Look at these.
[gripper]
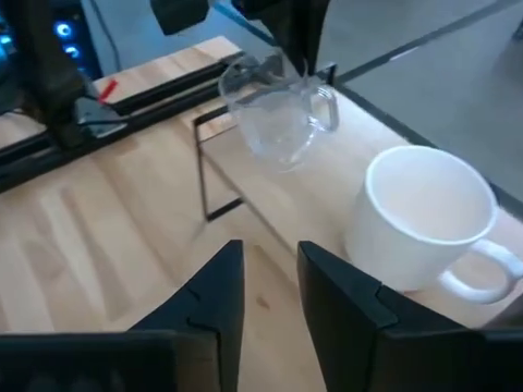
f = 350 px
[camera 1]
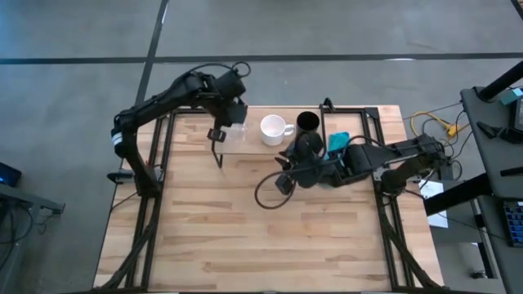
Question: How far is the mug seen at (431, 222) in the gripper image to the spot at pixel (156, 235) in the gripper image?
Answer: 0.350 meters

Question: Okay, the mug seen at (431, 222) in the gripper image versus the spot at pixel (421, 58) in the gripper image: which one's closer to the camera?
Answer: the mug seen at (431, 222) in the gripper image

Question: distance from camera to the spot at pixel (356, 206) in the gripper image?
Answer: 0.276 meters

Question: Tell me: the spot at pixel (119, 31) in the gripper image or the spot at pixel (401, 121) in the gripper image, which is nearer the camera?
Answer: the spot at pixel (401, 121) in the gripper image

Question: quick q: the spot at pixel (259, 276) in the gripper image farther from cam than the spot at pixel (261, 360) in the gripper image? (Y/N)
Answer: Y

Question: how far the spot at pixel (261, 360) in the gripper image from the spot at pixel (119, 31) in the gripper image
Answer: 2.752 meters

